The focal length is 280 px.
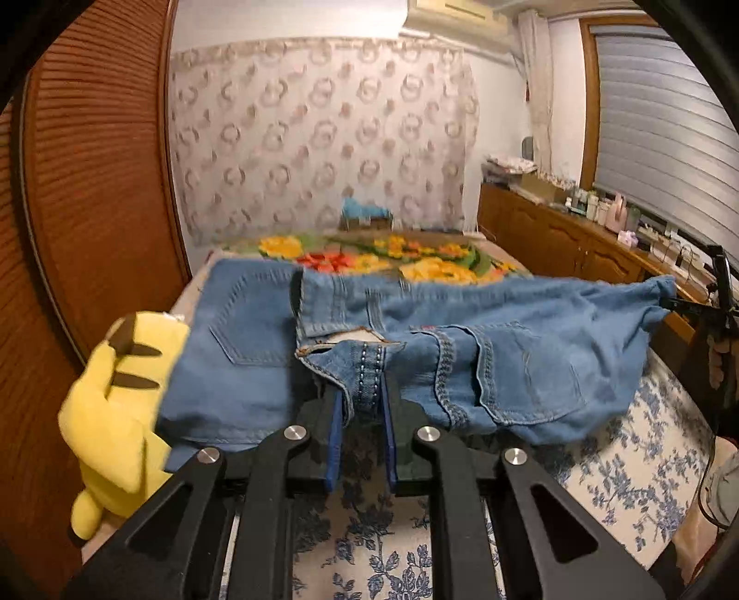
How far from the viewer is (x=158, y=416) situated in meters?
0.14

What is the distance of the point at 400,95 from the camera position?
153.2 cm

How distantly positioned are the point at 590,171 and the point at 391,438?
218.6 centimetres

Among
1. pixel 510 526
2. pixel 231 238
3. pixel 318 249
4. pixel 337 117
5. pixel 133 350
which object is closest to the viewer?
pixel 510 526

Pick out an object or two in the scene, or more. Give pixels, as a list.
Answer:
- louvered wooden door (93, 184)
- jeans (416, 351)
- yellow plush toy (116, 406)

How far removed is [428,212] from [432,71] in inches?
43.62

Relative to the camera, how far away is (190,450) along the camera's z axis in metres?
0.14

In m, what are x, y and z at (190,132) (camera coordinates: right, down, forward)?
(-1.132, -1.164, 1.358)

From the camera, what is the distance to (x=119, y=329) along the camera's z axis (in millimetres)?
342

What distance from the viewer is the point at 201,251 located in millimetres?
1813

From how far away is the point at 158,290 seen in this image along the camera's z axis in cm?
77.7

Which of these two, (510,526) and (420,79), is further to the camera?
(420,79)

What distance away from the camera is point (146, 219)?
0.70 m

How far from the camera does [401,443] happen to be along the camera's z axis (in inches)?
2.83

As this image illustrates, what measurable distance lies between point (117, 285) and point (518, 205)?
2.13m

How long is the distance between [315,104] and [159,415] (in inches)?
76.53

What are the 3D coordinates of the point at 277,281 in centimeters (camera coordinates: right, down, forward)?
(-9.6, -3.2, 31.3)
